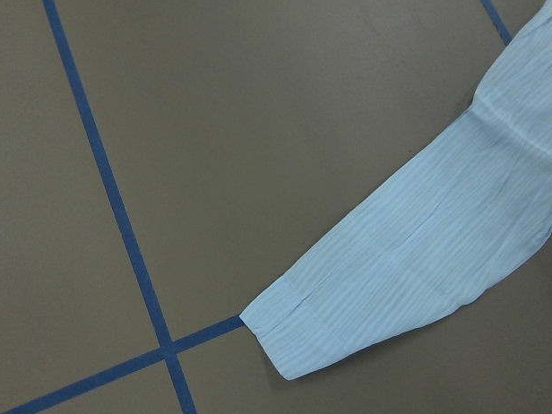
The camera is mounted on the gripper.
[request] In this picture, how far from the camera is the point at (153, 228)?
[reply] 0.35 m.
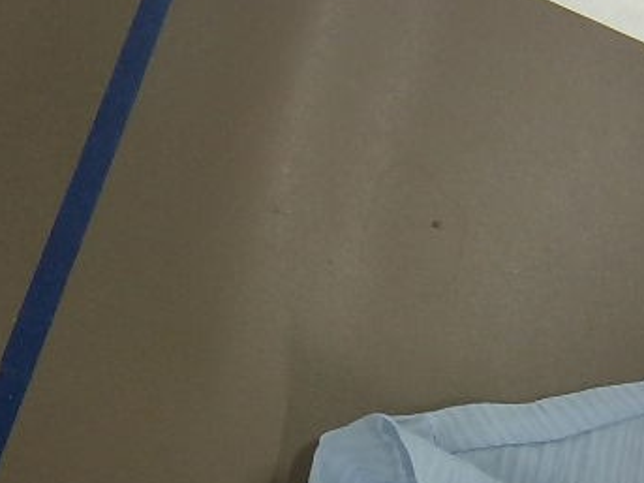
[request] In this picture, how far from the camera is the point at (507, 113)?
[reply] 0.35 m.
